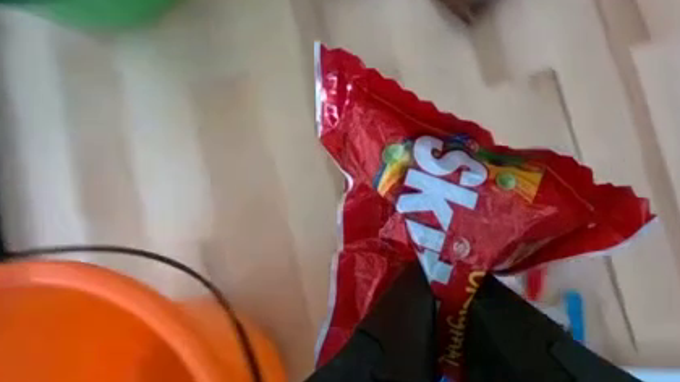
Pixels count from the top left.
Question: Compute the depth of pixel <659, 172> in camera coordinates. I need it in centimeters. Just the number.
Answer: 27.6

Question: Compute the depth of pixel <619, 54> in camera coordinates. I need it in centimeters. Just the number.
Answer: 28.7

Question: Compute the depth of the red crinkly candy packet at <473, 207> in camera coordinates. I need it in centimeters. Just the number.
Answer: 8.9

Question: Compute the depth of the wrapper at <444, 288> in camera coordinates. I need it in centimeters. Just the number.
Answer: 8.9

Question: Compute the depth of pixel <212, 89> in camera coordinates. I need it in centimeters. Just the number.
Answer: 33.8

